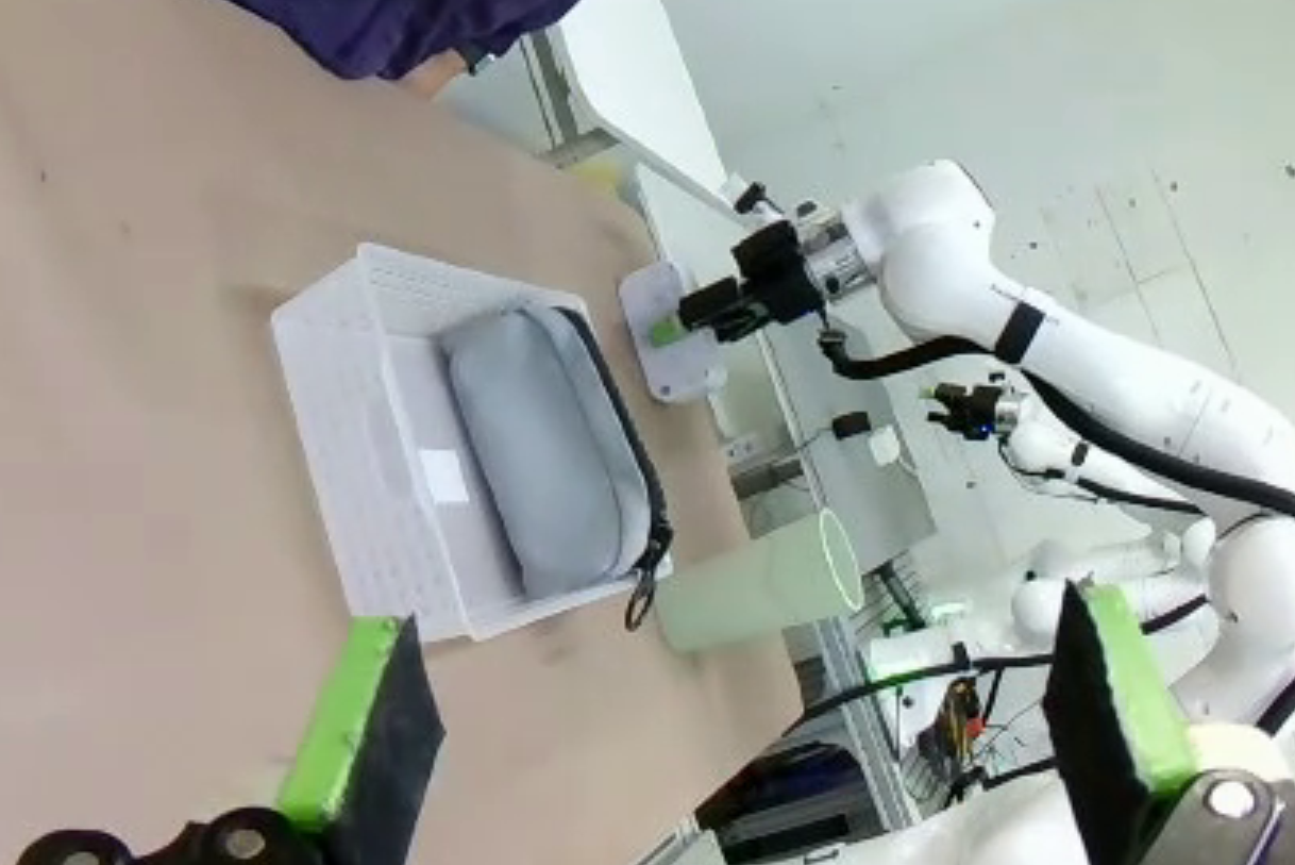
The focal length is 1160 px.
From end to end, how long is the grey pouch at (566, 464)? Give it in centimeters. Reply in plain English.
The overall length of the grey pouch at (566, 464) works out to 18.0 centimeters.

